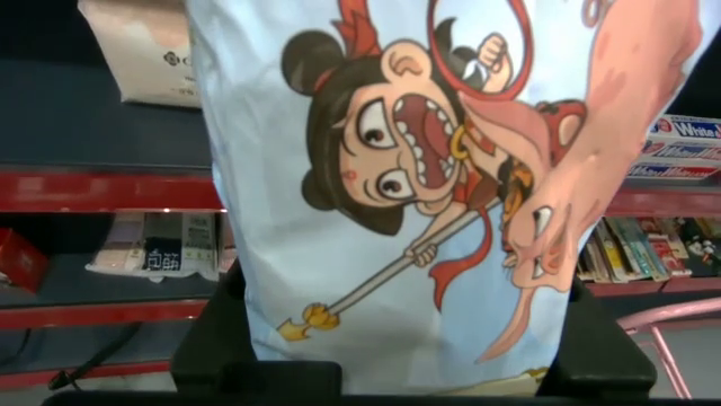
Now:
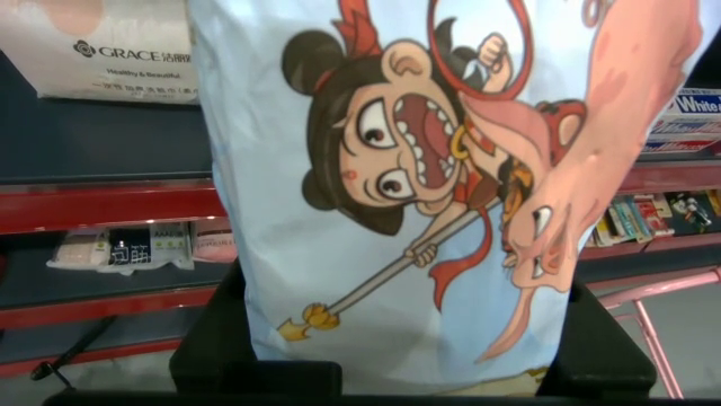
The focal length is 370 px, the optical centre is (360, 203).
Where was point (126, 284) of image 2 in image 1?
[154, 291]
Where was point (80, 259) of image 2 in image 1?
[115, 264]
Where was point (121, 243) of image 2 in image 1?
[155, 249]
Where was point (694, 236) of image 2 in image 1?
[712, 278]
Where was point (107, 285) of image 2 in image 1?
[136, 291]
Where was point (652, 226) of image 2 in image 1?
[669, 265]
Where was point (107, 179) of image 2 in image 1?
[172, 169]
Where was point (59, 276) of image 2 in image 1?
[93, 280]
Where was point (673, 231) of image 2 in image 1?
[690, 272]
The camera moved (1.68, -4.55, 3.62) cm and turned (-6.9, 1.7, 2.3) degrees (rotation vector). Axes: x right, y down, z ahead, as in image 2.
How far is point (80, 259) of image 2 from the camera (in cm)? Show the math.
Match in image 1: (115, 264)
Lens distortion: small
With the camera's turn undone = (115, 264) rotated by (6.9, -1.7, -2.3) degrees = (104, 230)
Parallax in y = 230 − 259 = -29 px
Pixels from centre = 230 − 203 = 27 px
Depth = (focal length × move down − pixels from centre × move ahead) ÷ parallax = (370 × (-4.55) − 27 × 3.62) ÷ (-29) = (-1683.5 − 97.74) ÷ (-29) = -1781.24 ÷ (-29) = 61.4 cm
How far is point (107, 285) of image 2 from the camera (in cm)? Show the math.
Match in image 1: (136, 291)
Lens distortion: small
With the camera's turn undone = (136, 291) rotated by (6.9, -1.7, -2.3) degrees = (129, 255)
Parallax in y = 255 − 285 = -30 px
Pixels from centre = 255 − 203 = 52 px
Depth = (focal length × move down − pixels from centre × move ahead) ÷ parallax = (370 × (-4.55) − 52 × 3.62) ÷ (-30) = (-1683.5 − 188.24) ÷ (-30) = -1871.74 ÷ (-30) = 62.4 cm
